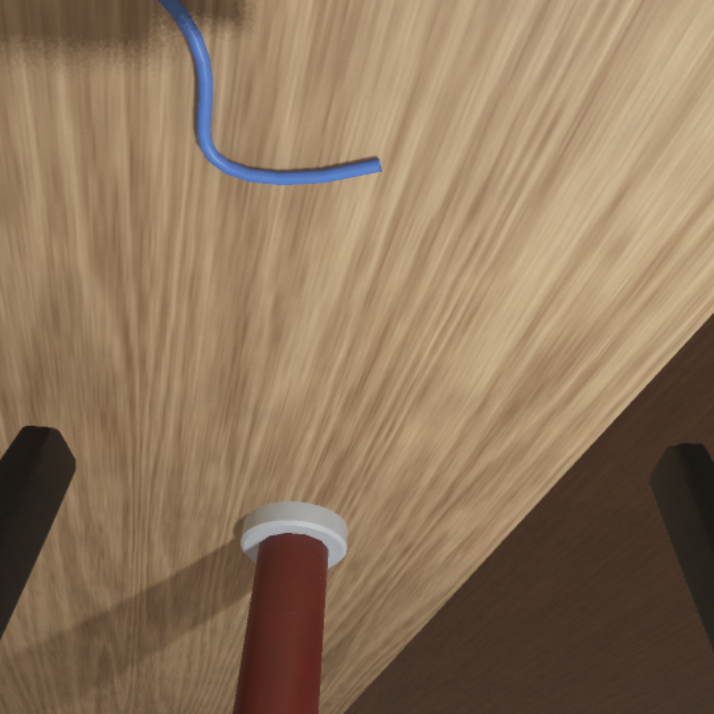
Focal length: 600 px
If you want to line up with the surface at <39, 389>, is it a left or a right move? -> Left.
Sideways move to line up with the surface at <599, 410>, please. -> Right 15.2 centimetres.
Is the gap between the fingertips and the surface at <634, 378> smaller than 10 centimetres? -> No.
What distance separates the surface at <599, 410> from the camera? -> 40.6 centimetres.
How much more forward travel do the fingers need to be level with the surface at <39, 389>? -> 20.1 centimetres.
